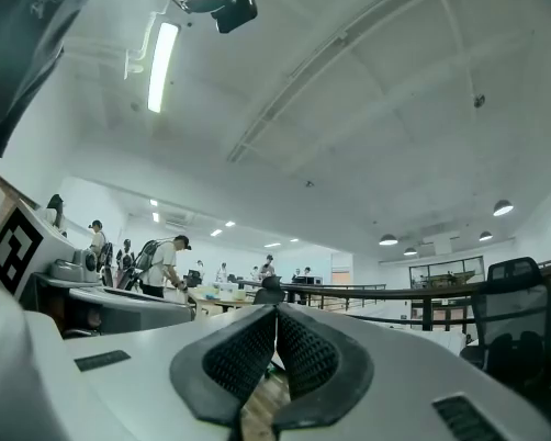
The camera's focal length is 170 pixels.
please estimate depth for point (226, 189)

10.9 feet.

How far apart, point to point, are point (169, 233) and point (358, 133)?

21.0 feet.

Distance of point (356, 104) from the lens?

6.9 feet.

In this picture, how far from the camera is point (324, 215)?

14.6 feet.

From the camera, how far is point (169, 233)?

18.0 feet.

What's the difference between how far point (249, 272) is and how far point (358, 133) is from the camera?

10.2 feet.

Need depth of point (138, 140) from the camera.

8.4 feet.

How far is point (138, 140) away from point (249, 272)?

16.2 feet.

